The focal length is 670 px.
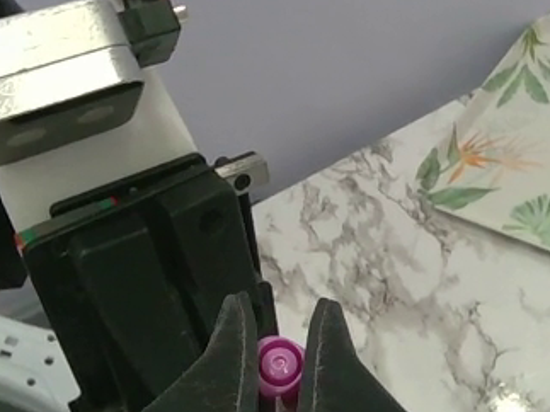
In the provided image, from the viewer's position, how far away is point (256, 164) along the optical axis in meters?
0.22

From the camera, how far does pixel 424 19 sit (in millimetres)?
713

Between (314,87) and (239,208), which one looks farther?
(314,87)

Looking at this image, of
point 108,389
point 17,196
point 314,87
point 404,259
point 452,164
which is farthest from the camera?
point 314,87

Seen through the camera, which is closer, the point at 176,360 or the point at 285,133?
the point at 176,360

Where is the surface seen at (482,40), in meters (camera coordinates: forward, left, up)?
(0.749, -0.236, 0.188)

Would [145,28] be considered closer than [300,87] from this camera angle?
Yes

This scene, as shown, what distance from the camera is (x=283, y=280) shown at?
680 mm

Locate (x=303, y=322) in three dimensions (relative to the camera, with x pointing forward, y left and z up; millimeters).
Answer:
(125, -6, -22)

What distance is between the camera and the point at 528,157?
2.129ft

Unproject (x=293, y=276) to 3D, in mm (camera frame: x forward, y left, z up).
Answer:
(676, -20, -72)

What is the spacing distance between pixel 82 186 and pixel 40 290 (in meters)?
0.03

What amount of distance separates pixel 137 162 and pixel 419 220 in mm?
493

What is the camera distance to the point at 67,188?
198mm

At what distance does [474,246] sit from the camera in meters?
0.62

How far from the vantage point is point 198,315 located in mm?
199

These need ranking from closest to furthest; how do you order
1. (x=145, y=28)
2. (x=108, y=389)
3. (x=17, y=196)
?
(x=145, y=28) → (x=17, y=196) → (x=108, y=389)

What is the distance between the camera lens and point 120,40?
0.537 ft

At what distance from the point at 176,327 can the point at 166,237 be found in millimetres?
26

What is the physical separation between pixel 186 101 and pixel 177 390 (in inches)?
24.57

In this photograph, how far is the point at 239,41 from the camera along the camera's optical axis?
672 mm

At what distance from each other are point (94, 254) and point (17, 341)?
13.22 inches
